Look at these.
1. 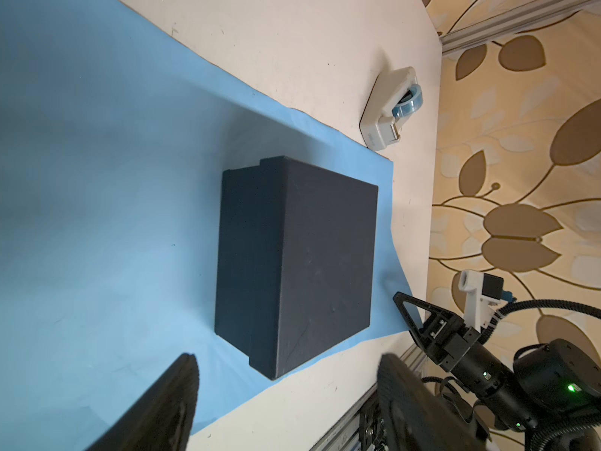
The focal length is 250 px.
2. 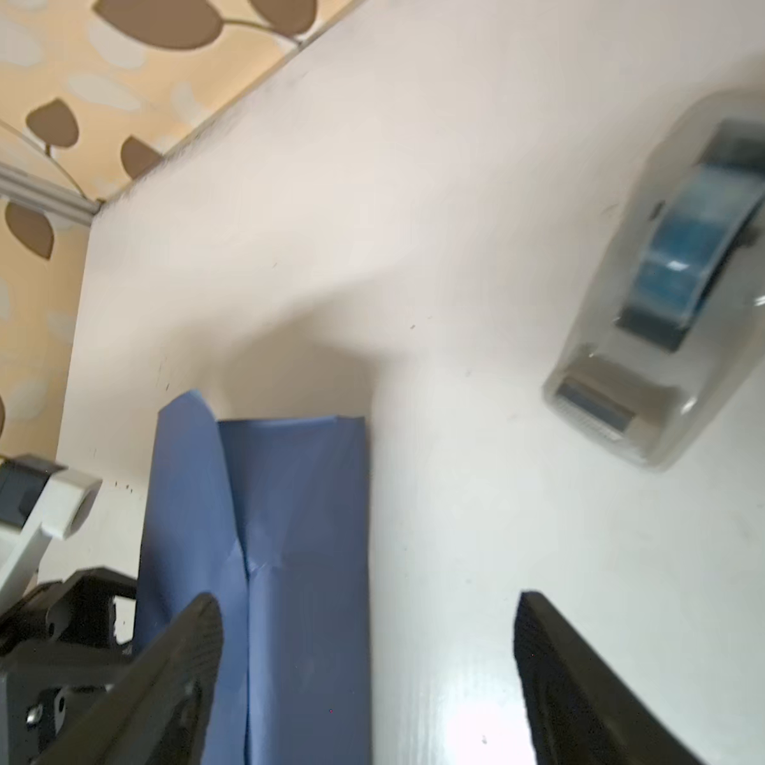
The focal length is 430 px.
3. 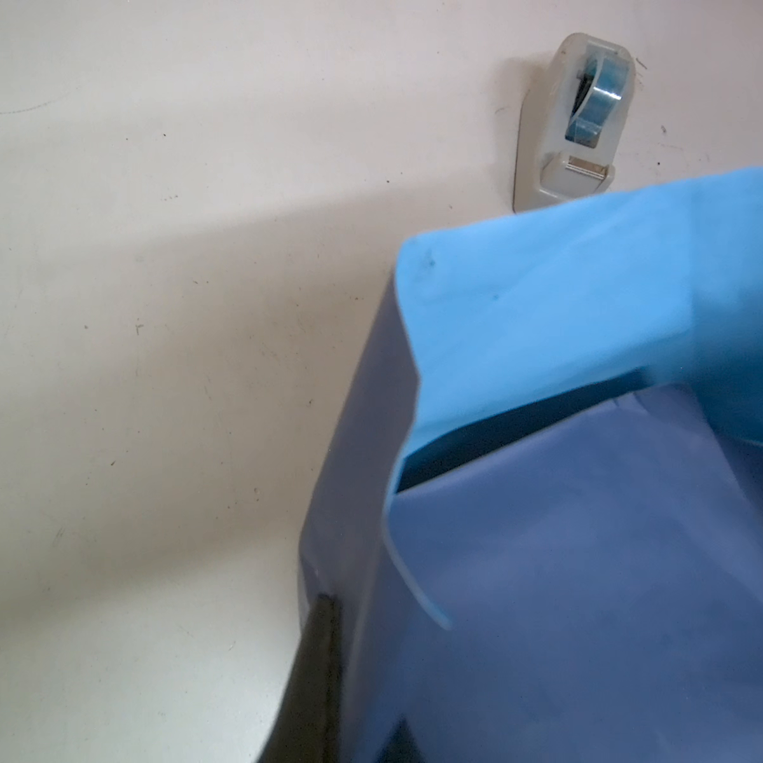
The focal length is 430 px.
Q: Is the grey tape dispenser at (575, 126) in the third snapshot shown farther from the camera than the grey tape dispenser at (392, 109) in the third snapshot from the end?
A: Nope.
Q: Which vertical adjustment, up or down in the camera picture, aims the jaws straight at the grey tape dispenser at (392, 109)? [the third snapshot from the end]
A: up
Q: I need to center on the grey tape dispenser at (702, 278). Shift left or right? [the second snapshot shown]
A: right
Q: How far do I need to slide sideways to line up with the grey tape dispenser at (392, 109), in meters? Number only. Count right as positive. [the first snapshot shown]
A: +0.152
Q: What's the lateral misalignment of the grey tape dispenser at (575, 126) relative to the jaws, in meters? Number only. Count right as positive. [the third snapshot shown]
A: +0.155
